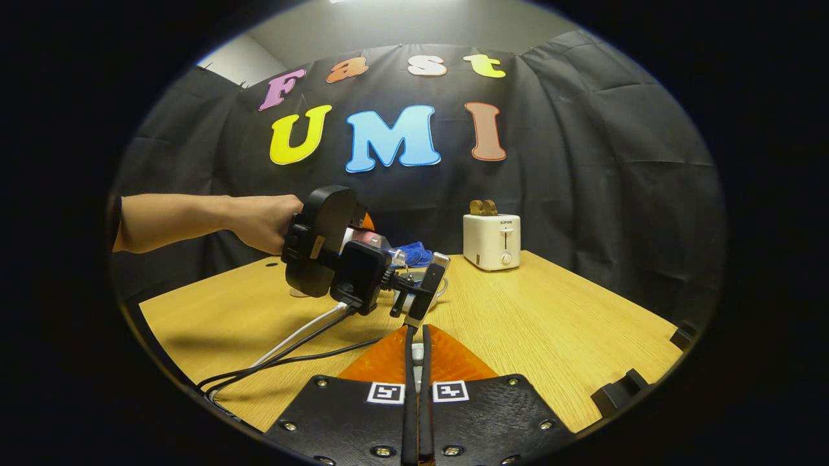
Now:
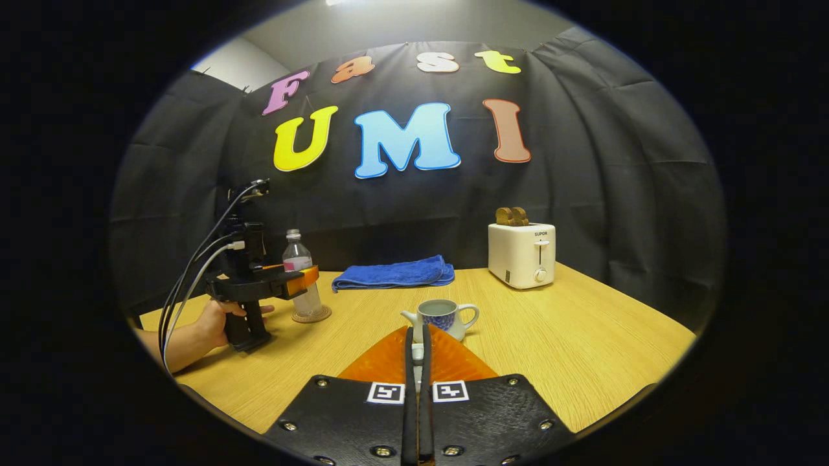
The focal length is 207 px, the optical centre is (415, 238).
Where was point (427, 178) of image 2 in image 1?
[410, 174]
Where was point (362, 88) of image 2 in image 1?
[355, 88]
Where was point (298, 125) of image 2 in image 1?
[293, 121]
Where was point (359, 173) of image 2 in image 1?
[349, 168]
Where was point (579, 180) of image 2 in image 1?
[551, 178]
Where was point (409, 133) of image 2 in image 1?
[396, 132]
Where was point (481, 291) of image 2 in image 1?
[454, 272]
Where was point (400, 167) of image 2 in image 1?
[386, 163]
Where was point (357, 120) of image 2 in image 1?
[349, 119]
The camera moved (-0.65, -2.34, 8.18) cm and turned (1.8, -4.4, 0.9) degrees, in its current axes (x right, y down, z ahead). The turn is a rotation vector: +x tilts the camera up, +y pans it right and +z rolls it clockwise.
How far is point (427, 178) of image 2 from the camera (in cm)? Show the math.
Match in image 1: (410, 174)
Lens distortion: too large to triangulate
Estimated depth ≈ 64.2 cm
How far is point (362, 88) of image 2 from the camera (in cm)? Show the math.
Match in image 1: (355, 88)
Lens distortion: too large to triangulate
Estimated depth ≈ 62.0 cm
